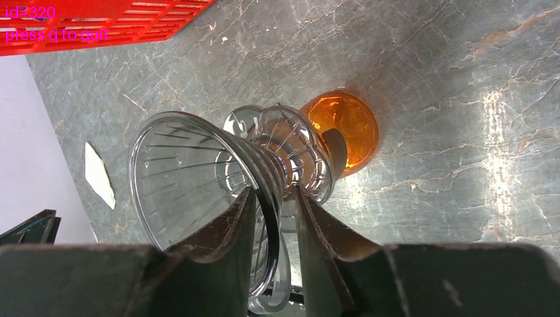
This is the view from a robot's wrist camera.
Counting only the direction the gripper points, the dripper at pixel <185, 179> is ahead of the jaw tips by 0.024 meters.
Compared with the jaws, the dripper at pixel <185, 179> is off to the left.
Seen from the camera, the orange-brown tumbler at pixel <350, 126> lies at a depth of 0.280 meters.
